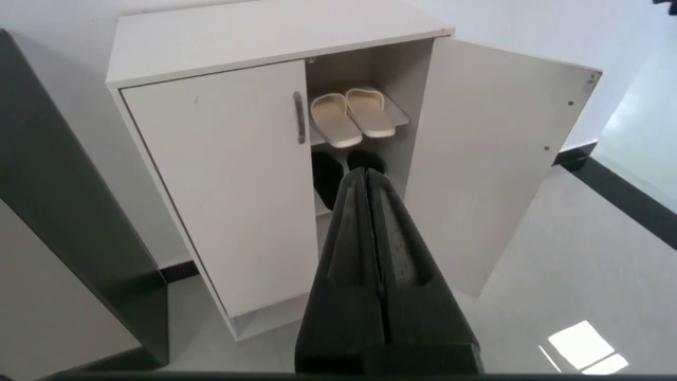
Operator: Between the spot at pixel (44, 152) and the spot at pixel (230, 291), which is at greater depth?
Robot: the spot at pixel (230, 291)
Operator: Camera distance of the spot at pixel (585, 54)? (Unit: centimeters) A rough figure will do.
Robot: 117 centimetres
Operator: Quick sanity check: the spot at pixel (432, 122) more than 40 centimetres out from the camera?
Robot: yep
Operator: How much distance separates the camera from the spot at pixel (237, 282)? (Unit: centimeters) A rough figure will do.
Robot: 74 centimetres
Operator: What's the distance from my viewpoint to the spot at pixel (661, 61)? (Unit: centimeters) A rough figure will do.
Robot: 131 centimetres
